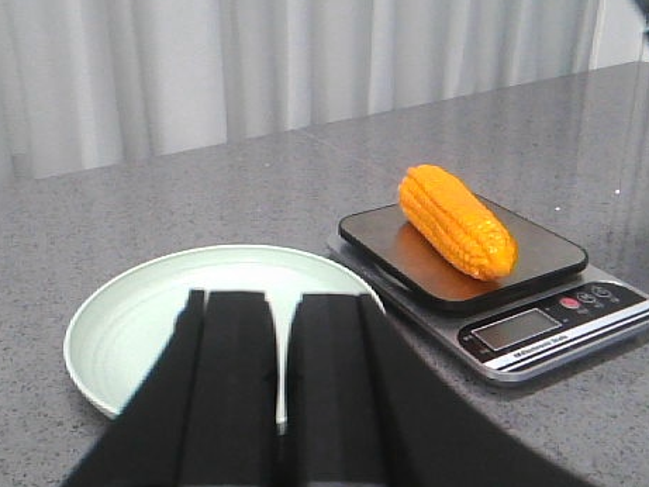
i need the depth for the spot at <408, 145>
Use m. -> roughly 0.819 meters
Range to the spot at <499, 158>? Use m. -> roughly 0.774 meters
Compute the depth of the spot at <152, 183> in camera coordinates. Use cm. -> roughly 71.7 centimeters
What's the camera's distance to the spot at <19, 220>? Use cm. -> roughly 63.6 centimeters
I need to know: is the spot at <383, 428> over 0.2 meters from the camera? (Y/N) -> N
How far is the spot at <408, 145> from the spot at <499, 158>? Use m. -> roughly 0.105 meters
